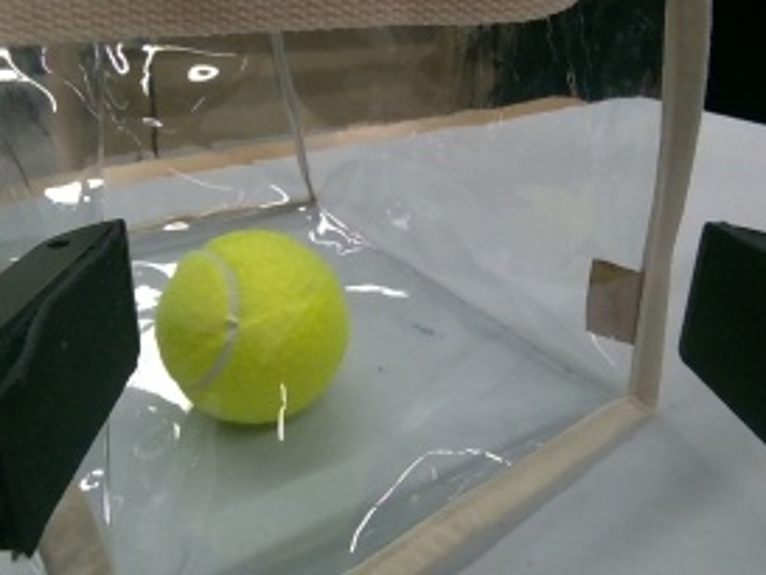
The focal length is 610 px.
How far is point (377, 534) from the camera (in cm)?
18.6
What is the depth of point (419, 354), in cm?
26.5
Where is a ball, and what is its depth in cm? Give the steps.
Location: (251, 323)
Edge pixels: (208, 414), (296, 239)
Size in the image = sqrt((296 - 208)^2 + (414 - 239)^2) = 196 px
Real size: about 6.9 cm
Distance from the camera = focal length * real size / size in the image = 610 * 6.9 / 196 = 21.5 cm
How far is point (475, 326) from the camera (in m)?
0.286
